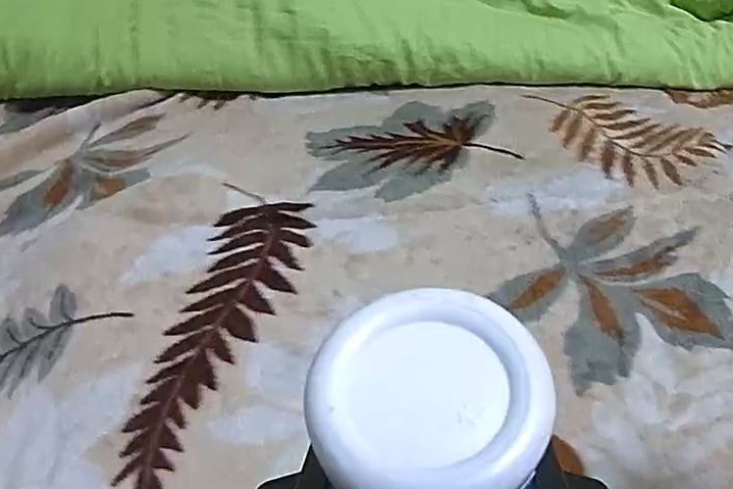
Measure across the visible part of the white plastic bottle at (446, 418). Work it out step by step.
Physical span ≈ 2.9 cm
Edge pixels: (335, 487), (545, 359)
Apparent span = √((545 - 335)² + (487 - 359)²) = 246 px
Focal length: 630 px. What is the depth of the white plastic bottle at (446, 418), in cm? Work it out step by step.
Distance = focal length × physical span / apparent span = 630 × 2.9 / 246 = 7.4 cm
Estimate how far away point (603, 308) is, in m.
0.332
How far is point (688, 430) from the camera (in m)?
0.265
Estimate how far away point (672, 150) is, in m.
0.455
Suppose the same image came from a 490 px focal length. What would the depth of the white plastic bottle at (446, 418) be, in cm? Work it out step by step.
Distance = focal length × physical span / apparent span = 490 × 2.9 / 246 = 5.8 cm
